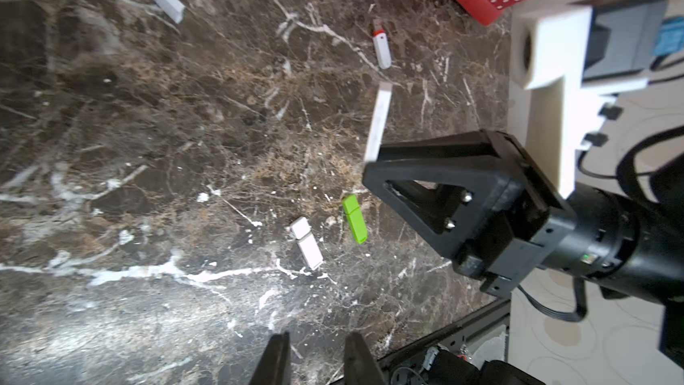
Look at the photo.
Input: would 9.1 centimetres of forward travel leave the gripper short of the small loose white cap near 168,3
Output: Yes.
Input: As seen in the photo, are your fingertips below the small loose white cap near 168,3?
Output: Yes.
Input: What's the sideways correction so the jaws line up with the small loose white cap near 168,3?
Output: Left by 0.111 metres.
